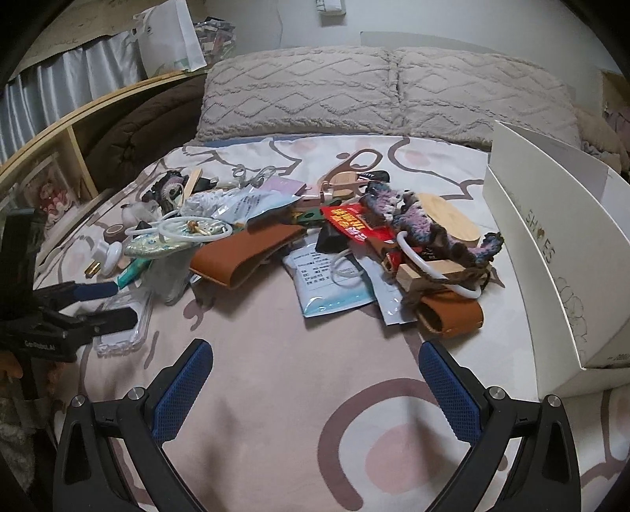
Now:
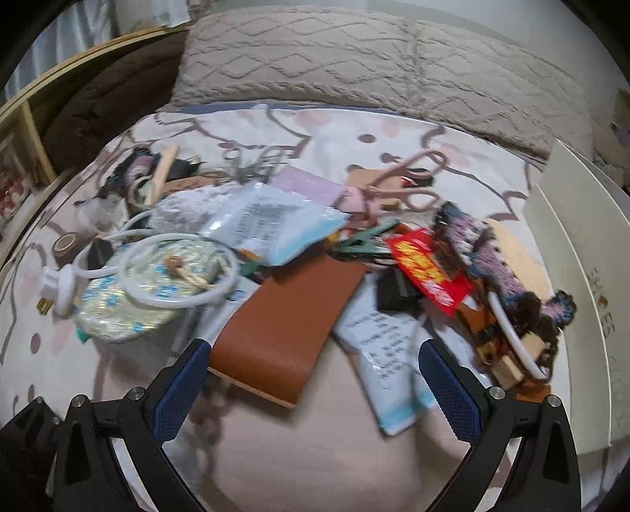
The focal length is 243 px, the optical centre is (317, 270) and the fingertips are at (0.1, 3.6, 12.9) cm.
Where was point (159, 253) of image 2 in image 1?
[184, 224]
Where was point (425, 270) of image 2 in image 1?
[349, 222]
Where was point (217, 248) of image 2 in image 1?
[221, 222]
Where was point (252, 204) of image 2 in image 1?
[244, 197]
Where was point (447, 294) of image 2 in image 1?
[363, 235]
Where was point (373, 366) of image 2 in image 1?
[303, 277]
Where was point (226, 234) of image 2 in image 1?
[228, 216]
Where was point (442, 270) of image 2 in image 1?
[365, 223]
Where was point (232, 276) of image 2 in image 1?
[227, 233]
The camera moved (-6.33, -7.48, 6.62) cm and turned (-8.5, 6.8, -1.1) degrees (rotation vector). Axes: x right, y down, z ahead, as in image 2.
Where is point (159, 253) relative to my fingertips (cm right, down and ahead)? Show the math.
In image 1: (184, 224)
Lens distortion: too large to triangulate
Estimated depth ~ 13.7 cm
Right of the camera ~ -10.5 cm
Down from the camera ~ -1.2 cm
From the fingertips = (right, down, depth) - fingertips = (-10.5, -1.2, 13.7) - (0.1, 3.6, 12.9) = (-10.6, -4.8, 0.8) cm
Is that point where the fingertips would close? no
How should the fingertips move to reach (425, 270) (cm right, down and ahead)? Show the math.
In image 1: (349, 222)
Lens distortion: small
With the camera's turn undone = (349, 222) rotated by (8.5, -6.8, 1.1) degrees = (322, 184)
Disparity in x = 322 - 425 = -103 px
Pixels from centre = 322 - 317 = 5 px
Depth = (focal length * move right - pixels from centre * move ahead) / disparity = (243 * (-6.33) - 5 * 6.62) / (-103) = (-1538.19 - 33.1) / (-103) = -1571.29 / (-103) = 15.3 cm
Right of the camera ~ 7.3 cm
Down from the camera ~ 0.0 cm
From the fingertips = (right, down, depth) - fingertips = (7.3, 0.0, 15.3) - (0.1, 3.6, 12.9) = (7.2, -3.6, 2.4) cm
Is that point where the fingertips would close? no
